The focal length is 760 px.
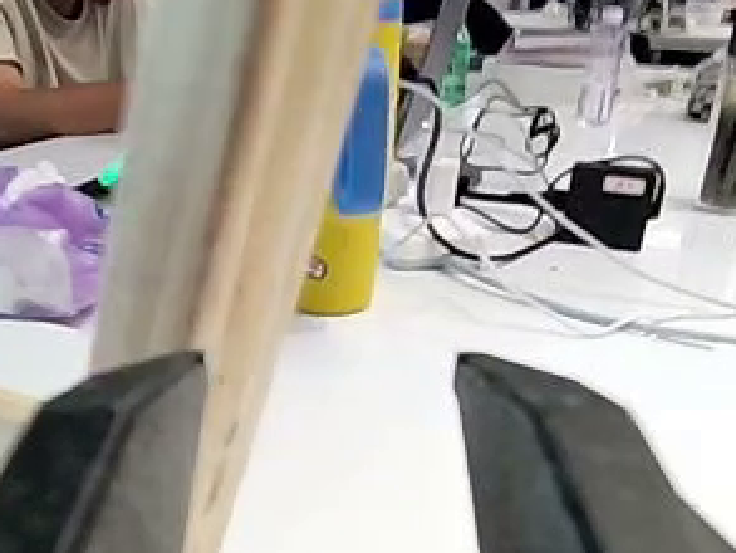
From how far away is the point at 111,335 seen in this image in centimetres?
11.5

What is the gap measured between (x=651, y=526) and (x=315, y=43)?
0.08m

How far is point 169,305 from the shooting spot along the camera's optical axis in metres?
0.11

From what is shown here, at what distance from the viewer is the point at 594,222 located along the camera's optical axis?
2.158ft

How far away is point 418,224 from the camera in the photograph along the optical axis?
2.129 ft

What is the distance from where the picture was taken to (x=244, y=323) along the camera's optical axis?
0.12m

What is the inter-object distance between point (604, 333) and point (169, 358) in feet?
1.42

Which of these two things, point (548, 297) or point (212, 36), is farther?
point (548, 297)

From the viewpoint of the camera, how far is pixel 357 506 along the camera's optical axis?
31.3 cm

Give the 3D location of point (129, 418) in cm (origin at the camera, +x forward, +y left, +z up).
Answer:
(7.0, 2.3, -1.3)

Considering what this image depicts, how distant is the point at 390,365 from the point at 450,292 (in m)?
0.12

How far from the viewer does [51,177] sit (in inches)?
19.76

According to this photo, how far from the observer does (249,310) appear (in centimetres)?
11.6

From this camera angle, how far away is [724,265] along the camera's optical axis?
2.006 feet

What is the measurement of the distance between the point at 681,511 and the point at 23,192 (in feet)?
1.62

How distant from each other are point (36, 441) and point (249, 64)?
0.06m

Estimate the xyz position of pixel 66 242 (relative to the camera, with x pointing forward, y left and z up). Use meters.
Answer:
(0.457, 0.184, 0.021)

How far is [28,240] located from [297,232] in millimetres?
384

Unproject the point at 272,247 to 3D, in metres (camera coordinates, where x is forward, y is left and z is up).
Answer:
(0.116, 0.015, 0.004)
